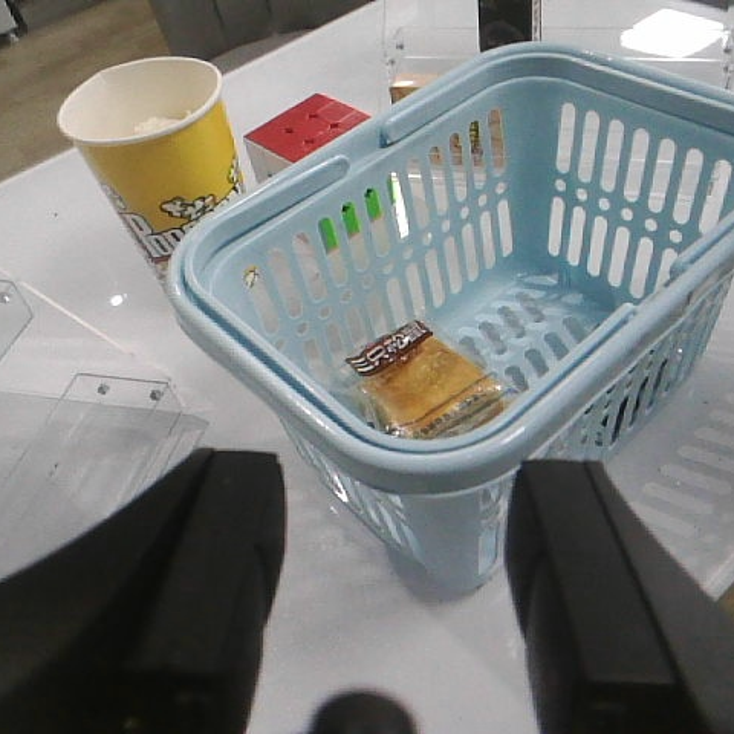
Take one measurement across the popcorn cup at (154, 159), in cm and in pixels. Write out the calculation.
Physical span ≈ 10.5 cm
Edge pixels: (105, 192), (225, 113)
Span in pixels = √((225 − 105)² + (192 − 113)²) = 144 px
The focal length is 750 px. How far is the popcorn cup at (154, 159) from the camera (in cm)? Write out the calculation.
Depth = focal length × physical span / span in pixels = 750 × 10.5 / 144 = 54.7 cm
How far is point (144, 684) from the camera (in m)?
0.073
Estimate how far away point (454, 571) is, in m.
0.410
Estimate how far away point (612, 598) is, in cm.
8.0
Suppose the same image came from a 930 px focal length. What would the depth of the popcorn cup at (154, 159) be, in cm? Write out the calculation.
Depth = focal length × physical span / span in pixels = 930 × 10.5 / 144 = 67.8 cm
